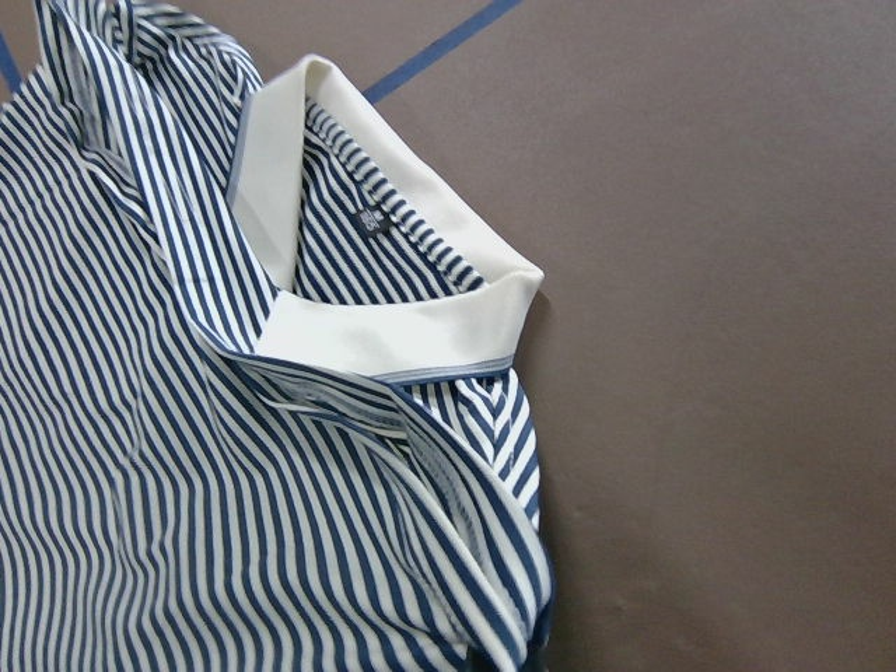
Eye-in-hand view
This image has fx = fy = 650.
Estimate the distance between the camera and the collar at <458, 335>. Use centimeters. A rough figure will do.
27

How about the collar at <458, 335>, does it exceed 7 cm across?
yes

